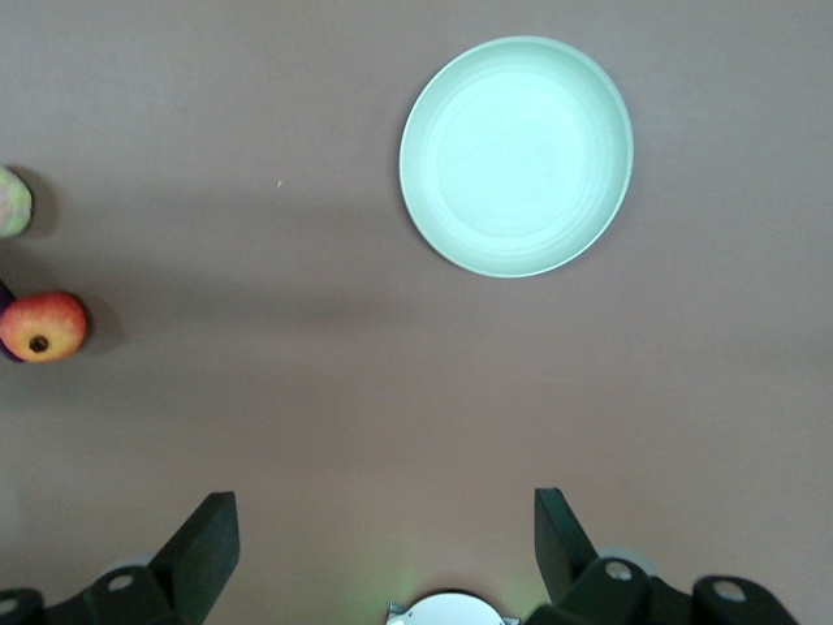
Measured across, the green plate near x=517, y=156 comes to 22.7 centimetres.
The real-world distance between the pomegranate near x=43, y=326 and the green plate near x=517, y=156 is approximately 52.1 centimetres.
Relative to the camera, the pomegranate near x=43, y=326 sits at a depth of 52.2 centimetres.
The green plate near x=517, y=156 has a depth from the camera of 50.5 centimetres.
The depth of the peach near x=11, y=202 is 51.2 centimetres.
